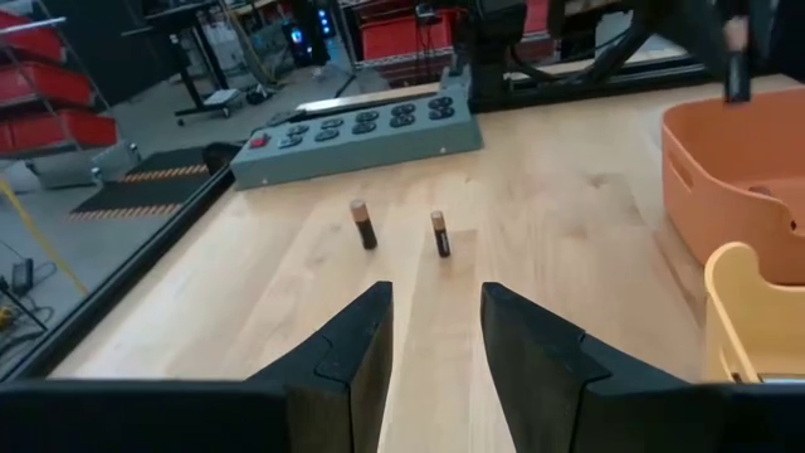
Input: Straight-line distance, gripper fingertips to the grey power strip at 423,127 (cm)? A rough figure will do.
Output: Approximately 43 cm.
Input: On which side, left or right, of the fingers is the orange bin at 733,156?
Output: Right, as far as I can tell.
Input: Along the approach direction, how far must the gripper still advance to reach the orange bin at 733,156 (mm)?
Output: Close to 247 mm.
